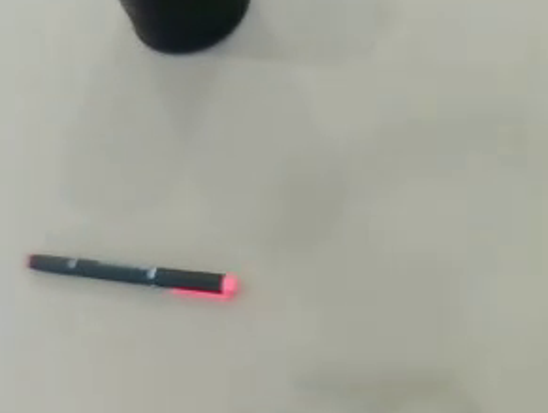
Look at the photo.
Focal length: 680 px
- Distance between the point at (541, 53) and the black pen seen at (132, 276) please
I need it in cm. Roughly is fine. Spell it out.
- Twenty-eight centimetres.
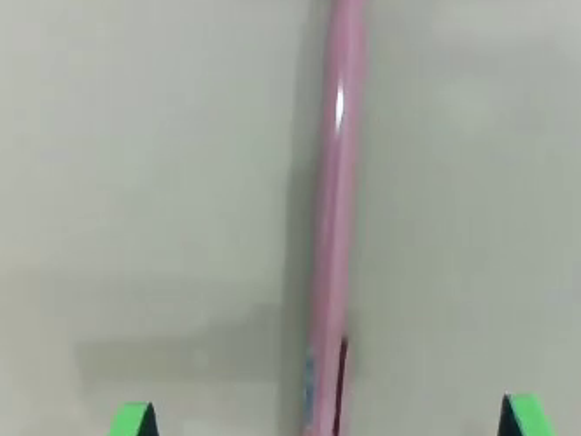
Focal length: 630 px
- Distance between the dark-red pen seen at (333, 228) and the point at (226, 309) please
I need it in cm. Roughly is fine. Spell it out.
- Four centimetres.
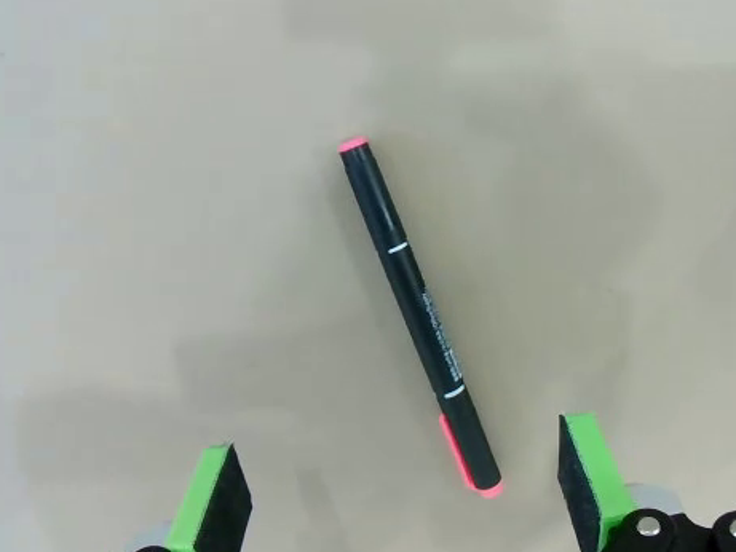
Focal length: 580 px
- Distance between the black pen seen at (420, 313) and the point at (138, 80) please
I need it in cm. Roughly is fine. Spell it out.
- Twelve centimetres.
